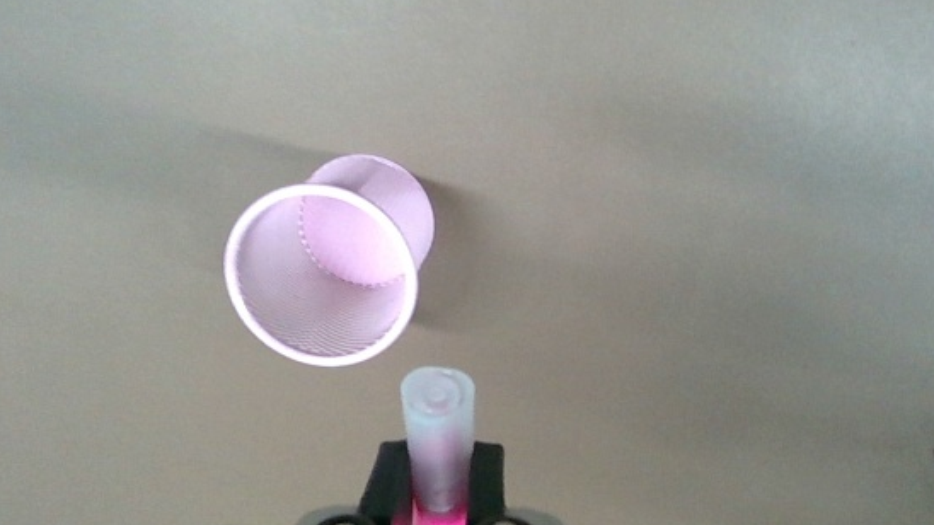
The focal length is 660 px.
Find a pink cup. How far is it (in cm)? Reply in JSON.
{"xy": [326, 253], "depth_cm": 39.9}
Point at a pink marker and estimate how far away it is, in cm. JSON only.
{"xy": [438, 396], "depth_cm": 13.7}
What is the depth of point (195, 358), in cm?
43.6
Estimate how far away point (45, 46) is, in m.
0.374
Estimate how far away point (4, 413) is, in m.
0.460
